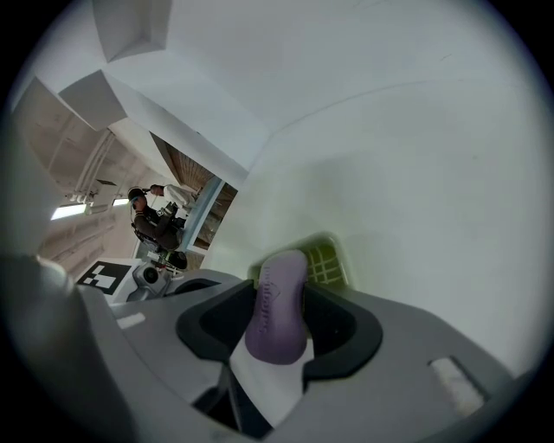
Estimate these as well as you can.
Q: What's the distance to the surface at (x=276, y=332) from the camera position? Reply in plain English.
A: Around 7.3 centimetres.
Q: Work out how far the surface at (x=394, y=170) is from the surface at (x=263, y=311). Reply in plain English.
A: Around 19.1 centimetres.
Q: Estimate depth: the surface at (x=263, y=311). Reply in plain English.
A: It's 8.1 centimetres away.
Q: The surface at (x=167, y=285) and the surface at (x=264, y=139): which is further from the camera? Reply in plain English.
A: The surface at (x=264, y=139) is the more distant one.
